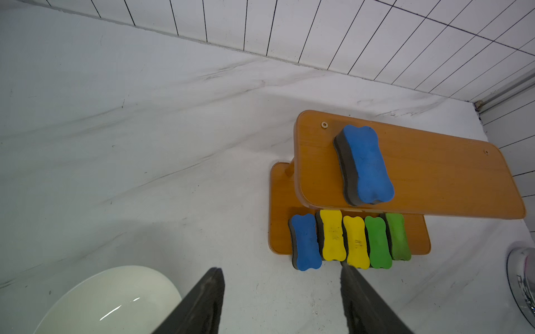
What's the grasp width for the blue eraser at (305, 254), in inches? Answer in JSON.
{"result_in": 1.4}
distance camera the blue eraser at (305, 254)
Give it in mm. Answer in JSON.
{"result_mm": 256}
